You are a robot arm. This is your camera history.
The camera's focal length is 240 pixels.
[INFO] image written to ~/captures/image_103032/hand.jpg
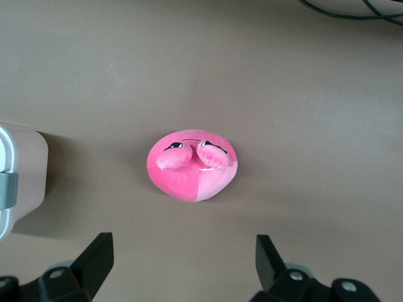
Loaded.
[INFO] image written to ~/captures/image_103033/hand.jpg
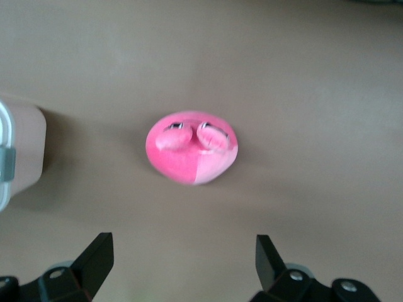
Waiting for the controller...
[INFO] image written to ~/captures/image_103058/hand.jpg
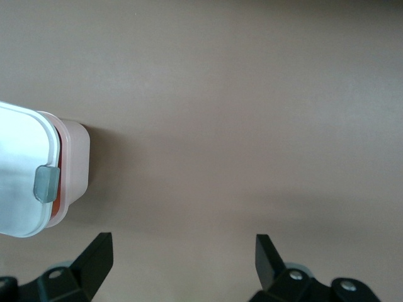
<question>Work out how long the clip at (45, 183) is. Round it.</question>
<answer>My estimate is 7 cm.</answer>
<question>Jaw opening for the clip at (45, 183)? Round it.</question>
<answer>Looks like 5 cm.</answer>
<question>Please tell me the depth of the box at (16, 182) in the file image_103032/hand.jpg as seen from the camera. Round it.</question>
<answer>About 44 cm from the camera.</answer>
